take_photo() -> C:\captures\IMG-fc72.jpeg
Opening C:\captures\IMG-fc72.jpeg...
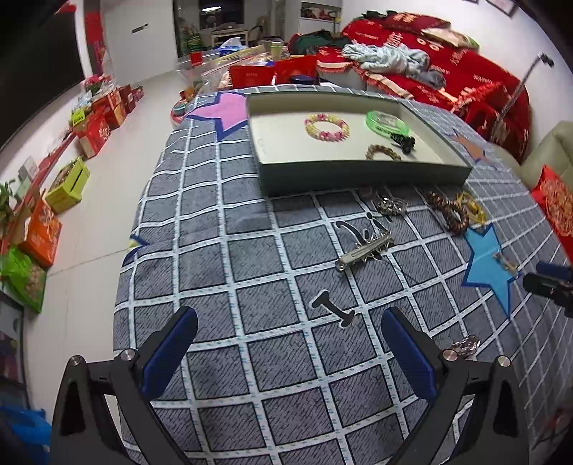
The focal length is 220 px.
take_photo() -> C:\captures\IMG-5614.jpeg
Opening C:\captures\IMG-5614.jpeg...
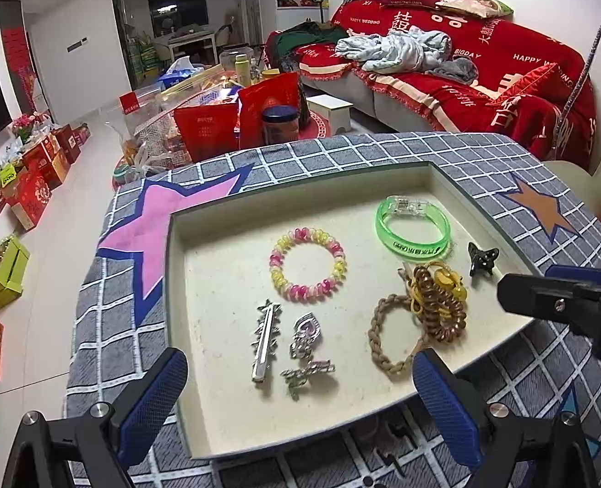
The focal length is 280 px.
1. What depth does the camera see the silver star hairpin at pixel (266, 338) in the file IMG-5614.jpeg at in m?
0.184 m
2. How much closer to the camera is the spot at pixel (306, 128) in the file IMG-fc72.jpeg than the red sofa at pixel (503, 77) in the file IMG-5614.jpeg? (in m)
0.768 m
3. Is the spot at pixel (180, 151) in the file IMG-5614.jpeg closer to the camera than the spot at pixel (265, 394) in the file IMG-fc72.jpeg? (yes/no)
No
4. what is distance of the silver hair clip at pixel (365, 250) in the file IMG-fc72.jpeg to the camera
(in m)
0.166 m
